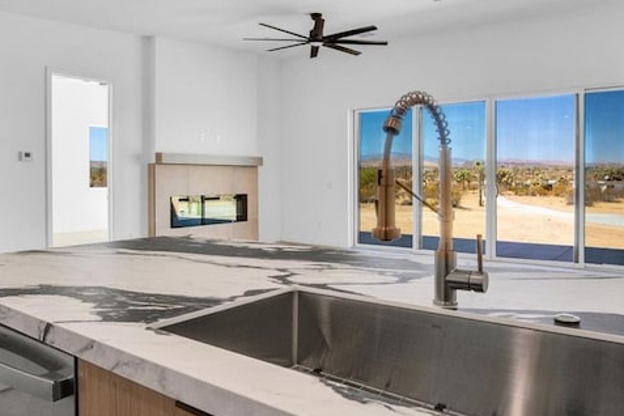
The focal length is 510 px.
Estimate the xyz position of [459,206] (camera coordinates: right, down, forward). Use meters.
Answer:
(1.92, -0.03, 6.53)

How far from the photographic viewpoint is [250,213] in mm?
7783

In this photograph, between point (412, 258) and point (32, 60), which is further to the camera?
point (32, 60)

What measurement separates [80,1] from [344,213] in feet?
13.7

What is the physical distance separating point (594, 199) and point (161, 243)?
16.8ft

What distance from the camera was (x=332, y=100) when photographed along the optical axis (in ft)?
24.8

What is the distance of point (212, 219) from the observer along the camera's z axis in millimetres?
7392

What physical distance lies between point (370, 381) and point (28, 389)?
0.71 metres

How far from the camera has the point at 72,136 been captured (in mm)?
8997

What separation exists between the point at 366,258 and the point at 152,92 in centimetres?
569

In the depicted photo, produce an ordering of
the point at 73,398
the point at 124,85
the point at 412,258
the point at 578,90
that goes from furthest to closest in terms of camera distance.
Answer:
1. the point at 124,85
2. the point at 578,90
3. the point at 412,258
4. the point at 73,398

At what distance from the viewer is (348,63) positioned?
24.2ft

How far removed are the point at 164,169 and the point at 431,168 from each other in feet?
11.6

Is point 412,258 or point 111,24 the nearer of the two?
point 412,258

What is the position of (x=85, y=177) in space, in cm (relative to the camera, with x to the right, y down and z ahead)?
(-388, -54, 905)

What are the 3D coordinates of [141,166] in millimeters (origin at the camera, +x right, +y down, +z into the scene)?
(-2218, -545, 6846)

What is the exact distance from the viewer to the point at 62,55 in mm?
6114

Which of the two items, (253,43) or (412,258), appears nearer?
(412,258)

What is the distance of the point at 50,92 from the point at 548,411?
6.36 metres

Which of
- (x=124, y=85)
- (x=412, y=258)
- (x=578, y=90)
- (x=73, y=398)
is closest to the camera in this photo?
(x=73, y=398)

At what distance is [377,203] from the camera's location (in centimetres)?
109

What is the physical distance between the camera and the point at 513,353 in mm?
1008

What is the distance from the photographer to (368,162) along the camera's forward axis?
7404mm
